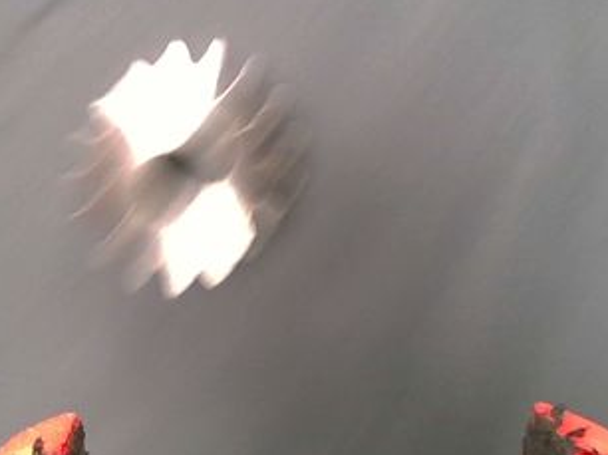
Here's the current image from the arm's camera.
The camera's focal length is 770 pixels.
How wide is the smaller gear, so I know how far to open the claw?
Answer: 6.5 cm
